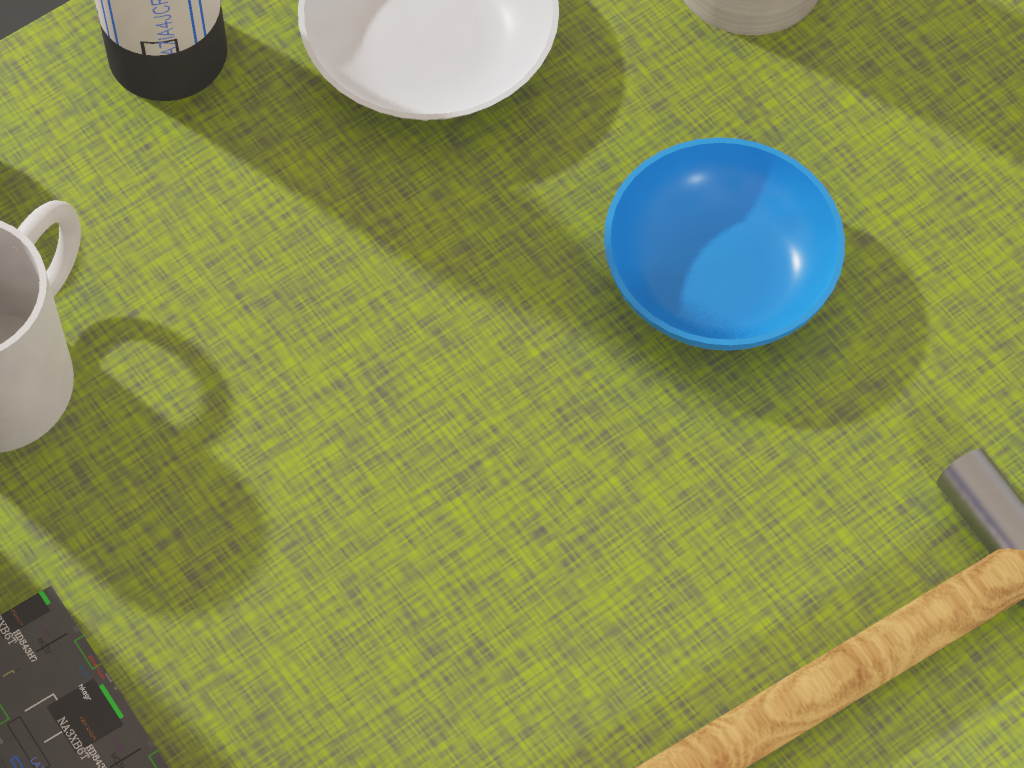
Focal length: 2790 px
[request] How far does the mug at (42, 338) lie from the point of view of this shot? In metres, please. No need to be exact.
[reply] Along the camera's viewing axis, the mug at (42, 338) is 1.2m out.
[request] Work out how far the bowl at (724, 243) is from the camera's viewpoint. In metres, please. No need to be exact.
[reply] Relative to the camera, the bowl at (724, 243) sits at a depth of 1.3m.
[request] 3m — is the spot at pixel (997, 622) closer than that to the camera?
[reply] yes
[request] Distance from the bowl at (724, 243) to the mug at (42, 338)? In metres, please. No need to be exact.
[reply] The bowl at (724, 243) lies at a distance from the mug at (42, 338) of about 0.3m.
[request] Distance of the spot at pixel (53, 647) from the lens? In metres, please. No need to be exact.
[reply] Relative to the camera, the spot at pixel (53, 647) sits at a depth of 1.2m.
